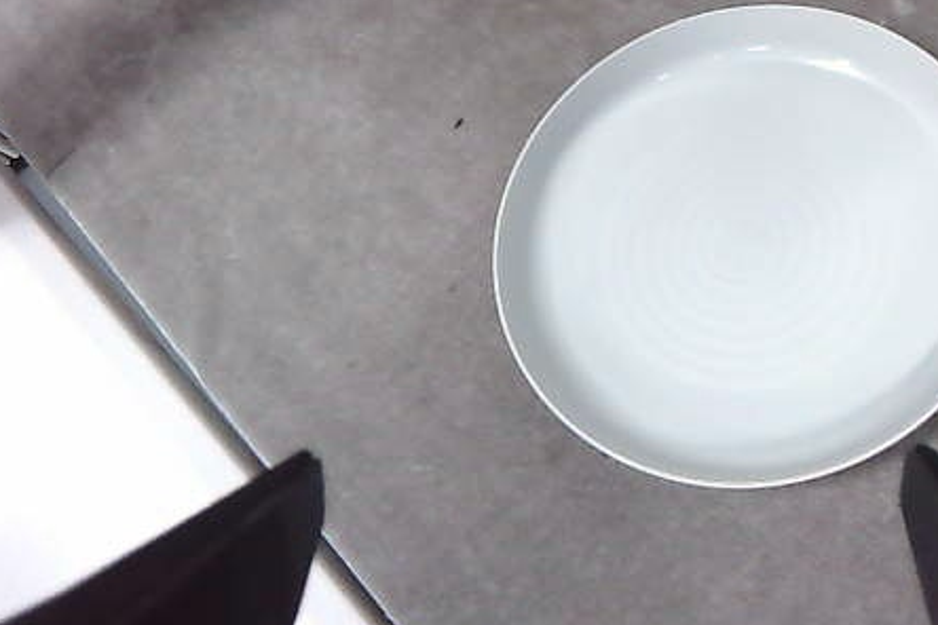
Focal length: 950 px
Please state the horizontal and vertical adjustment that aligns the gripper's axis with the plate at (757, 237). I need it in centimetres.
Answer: Right 5.3 cm / down 5.1 cm.
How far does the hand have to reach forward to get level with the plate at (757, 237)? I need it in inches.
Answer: 8.9 in.
